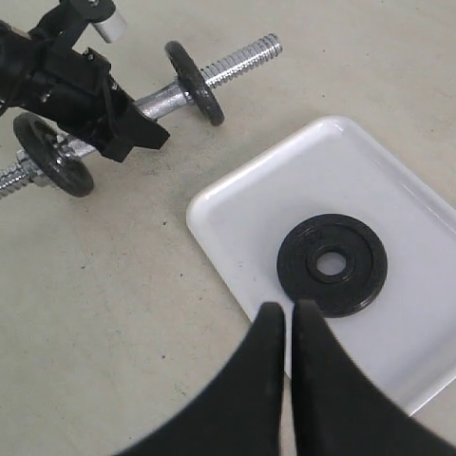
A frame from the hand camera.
Select the object closer to the gripper's fingertips: the dumbbell bar or the black plate at (x=298, y=261). The black plate
From the camera's perspective, does the hand sit right or left of the white tray at (x=438, y=284)? Left
